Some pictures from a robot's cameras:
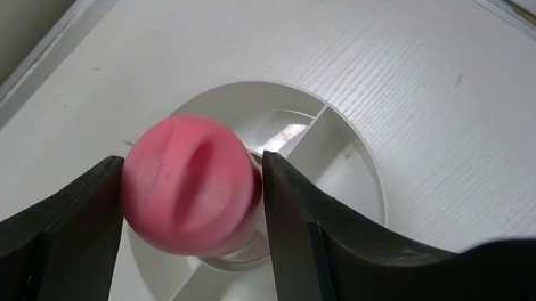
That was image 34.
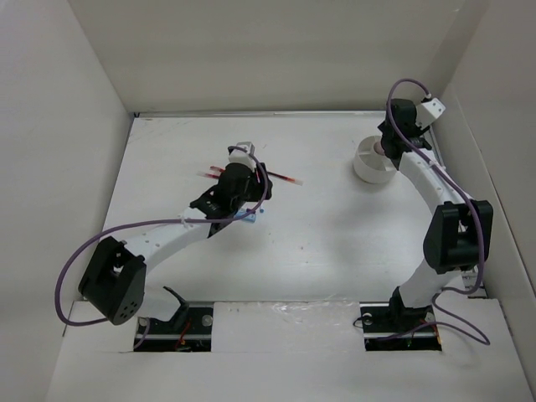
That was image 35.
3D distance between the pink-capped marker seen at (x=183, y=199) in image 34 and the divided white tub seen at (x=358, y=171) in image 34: 0.22 m
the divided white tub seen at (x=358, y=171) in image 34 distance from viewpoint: 0.32 m
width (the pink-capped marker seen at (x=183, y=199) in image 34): 0.04 m
